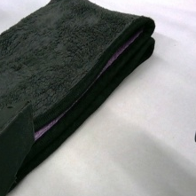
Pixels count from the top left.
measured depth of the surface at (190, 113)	5.7 inches
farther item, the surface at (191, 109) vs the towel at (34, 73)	The towel at (34, 73)
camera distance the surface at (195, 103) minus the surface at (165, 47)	-1.5 inches
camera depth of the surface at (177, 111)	5.8 inches
